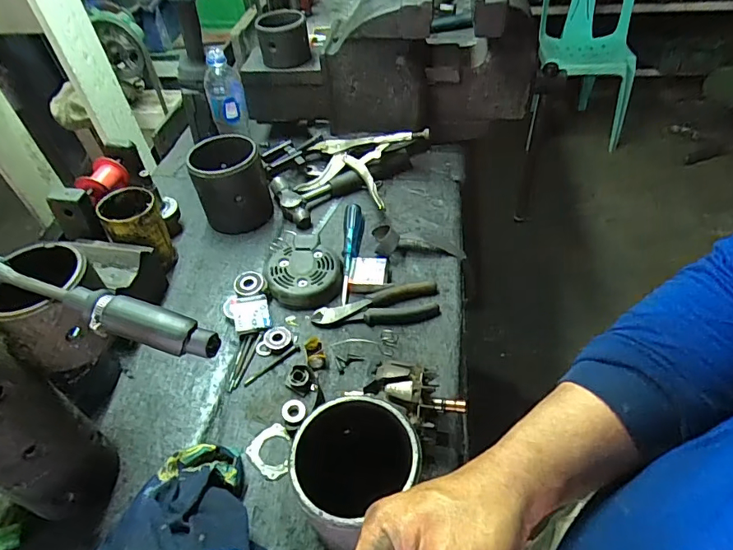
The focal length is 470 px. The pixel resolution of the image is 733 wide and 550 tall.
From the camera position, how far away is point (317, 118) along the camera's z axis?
0.91m

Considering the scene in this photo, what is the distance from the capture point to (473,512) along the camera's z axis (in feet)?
0.88

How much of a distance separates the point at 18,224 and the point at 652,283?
2056 millimetres

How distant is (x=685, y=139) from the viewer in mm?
2241

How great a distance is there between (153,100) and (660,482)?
143.2cm

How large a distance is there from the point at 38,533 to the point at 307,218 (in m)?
0.52

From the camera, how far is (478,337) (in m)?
1.56

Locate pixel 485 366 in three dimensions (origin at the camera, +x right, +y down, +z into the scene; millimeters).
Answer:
(384, 296, 1512)

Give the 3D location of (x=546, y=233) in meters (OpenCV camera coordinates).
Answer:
(0.649, -0.150, 1.691)

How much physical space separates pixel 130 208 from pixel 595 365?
0.65 metres

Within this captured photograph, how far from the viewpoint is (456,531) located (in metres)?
0.26

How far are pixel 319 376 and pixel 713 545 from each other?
0.44 metres

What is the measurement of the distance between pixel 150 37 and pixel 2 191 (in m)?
0.64

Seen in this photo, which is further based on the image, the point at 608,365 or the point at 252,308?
the point at 252,308

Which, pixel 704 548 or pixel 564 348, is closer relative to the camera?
pixel 704 548

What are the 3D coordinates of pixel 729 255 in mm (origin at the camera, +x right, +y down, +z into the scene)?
(252, -13, 326)

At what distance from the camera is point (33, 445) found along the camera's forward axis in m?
0.41

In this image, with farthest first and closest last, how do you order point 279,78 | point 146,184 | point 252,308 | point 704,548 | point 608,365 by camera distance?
1. point 279,78
2. point 146,184
3. point 252,308
4. point 608,365
5. point 704,548

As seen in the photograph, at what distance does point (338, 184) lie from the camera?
818 millimetres

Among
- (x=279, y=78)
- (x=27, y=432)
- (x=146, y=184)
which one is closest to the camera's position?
(x=27, y=432)

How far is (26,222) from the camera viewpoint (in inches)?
44.25

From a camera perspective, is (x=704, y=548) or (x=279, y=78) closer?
(x=704, y=548)

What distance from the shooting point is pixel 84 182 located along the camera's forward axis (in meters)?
0.66
